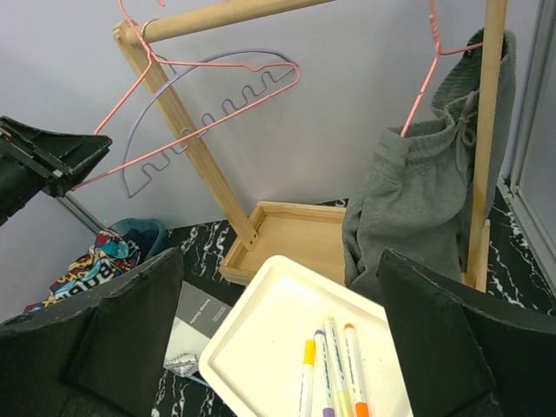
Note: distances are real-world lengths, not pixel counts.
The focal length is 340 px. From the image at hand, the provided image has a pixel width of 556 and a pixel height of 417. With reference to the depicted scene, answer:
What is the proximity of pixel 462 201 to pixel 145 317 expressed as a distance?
1.505ft

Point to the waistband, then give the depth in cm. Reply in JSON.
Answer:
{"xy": [426, 148], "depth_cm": 40.4}

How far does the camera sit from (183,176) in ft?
3.04

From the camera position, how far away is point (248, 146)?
831mm

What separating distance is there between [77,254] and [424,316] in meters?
1.14

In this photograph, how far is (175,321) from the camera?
2.703 feet

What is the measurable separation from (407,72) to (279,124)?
0.29 metres

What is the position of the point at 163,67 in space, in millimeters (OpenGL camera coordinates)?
(-241, 297, -693)

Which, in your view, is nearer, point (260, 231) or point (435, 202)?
point (435, 202)

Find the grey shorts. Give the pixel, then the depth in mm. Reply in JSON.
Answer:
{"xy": [408, 200], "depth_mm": 404}

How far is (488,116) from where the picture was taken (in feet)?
1.28

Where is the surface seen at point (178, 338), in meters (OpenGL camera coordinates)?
(-0.239, -0.293, -0.787)

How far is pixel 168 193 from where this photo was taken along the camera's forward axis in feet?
3.20

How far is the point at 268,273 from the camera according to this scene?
50.4cm

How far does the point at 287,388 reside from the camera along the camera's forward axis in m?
0.41

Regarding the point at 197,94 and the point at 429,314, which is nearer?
the point at 429,314

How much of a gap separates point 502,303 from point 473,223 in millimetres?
503

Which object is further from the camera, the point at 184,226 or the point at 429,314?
the point at 184,226

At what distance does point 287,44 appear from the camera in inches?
25.46
